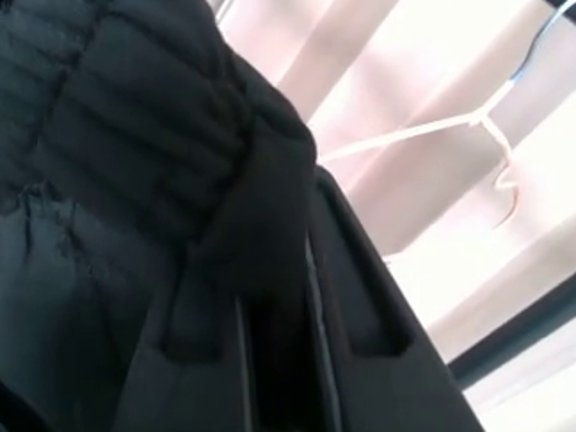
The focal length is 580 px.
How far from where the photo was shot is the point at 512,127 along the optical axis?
0.743m

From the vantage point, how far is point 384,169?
2.744 feet

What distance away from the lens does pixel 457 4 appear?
723 millimetres

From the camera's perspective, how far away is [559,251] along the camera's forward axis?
770 mm

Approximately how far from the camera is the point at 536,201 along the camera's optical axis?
0.758 meters

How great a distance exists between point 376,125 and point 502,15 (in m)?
0.207

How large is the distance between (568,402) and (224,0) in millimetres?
732

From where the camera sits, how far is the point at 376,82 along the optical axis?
79.6 centimetres

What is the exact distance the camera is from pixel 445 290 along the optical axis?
85.1 centimetres

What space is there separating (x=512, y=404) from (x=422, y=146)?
1.283 feet

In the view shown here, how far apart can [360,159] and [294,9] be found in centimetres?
23.2

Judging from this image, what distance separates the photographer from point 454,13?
730mm

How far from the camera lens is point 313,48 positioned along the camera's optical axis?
807mm

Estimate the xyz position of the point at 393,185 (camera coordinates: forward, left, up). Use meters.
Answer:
(0.838, -0.148, 0.044)

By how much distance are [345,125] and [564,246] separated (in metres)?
0.322

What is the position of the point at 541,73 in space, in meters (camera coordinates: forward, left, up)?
(0.695, -0.291, 0.166)

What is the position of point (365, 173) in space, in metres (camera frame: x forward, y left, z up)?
(0.849, -0.109, 0.063)
